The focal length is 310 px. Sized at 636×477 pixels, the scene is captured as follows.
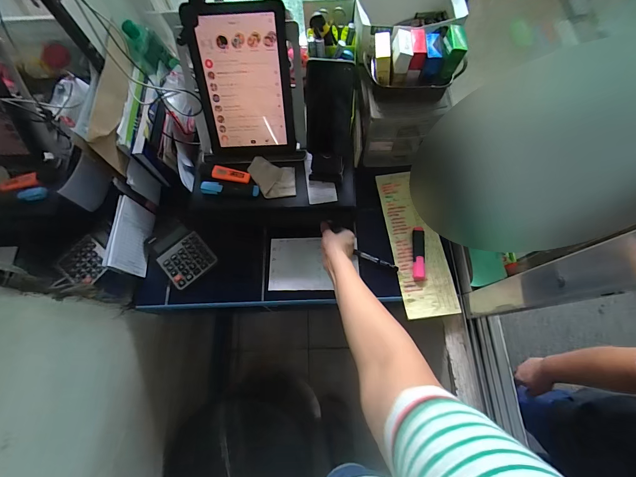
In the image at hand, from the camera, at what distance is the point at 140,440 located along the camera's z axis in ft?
2.24

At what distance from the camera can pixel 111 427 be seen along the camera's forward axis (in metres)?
0.60

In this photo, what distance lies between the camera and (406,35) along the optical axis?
1.671ft

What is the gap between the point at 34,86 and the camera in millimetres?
729

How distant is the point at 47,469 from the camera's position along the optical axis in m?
0.46

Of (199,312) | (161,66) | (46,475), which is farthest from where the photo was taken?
(199,312)

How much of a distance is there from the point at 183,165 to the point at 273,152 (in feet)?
0.65

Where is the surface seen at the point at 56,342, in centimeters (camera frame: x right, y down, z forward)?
(-40.4, 16.0, 47.6)

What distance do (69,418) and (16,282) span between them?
0.26 meters

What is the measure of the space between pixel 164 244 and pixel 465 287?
0.65 m

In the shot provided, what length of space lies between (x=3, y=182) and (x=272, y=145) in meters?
0.56

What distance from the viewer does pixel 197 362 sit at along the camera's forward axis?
100.0 cm

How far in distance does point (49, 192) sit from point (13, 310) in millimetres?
353

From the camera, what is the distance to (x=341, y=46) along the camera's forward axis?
0.59 meters

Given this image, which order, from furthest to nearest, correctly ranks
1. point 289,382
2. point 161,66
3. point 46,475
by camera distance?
point 289,382 > point 161,66 > point 46,475

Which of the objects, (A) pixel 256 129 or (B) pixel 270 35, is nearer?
(B) pixel 270 35

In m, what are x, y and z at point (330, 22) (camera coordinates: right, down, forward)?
(0.024, -0.412, 0.590)

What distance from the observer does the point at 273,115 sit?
0.61 metres

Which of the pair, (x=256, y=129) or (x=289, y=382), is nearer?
(x=256, y=129)

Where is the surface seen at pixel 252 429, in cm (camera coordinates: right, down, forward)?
(-16.6, 48.5, 78.3)

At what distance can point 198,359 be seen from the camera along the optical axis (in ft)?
3.29

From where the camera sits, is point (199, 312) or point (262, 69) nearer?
point (262, 69)

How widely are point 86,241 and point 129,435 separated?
0.43 m
